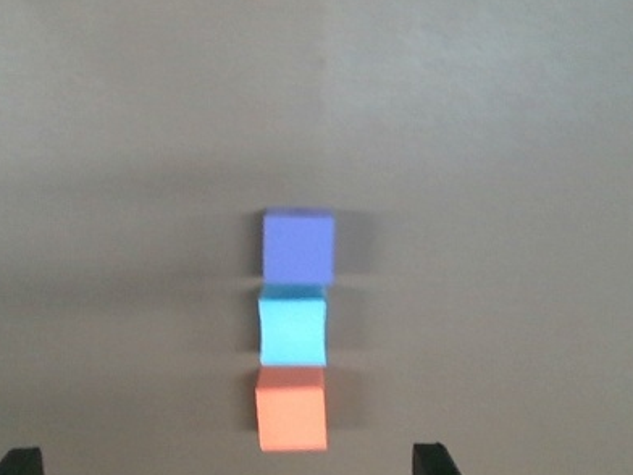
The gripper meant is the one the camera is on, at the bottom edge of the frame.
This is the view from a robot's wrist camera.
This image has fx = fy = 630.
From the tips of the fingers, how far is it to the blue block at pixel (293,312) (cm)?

41cm.

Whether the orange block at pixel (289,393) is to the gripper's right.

Yes.

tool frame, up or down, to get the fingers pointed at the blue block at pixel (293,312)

Down.

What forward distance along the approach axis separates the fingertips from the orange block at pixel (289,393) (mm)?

402mm.

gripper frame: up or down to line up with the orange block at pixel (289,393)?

Down.

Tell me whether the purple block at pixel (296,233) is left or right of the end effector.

Right.

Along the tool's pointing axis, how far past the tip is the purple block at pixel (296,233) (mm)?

388mm.

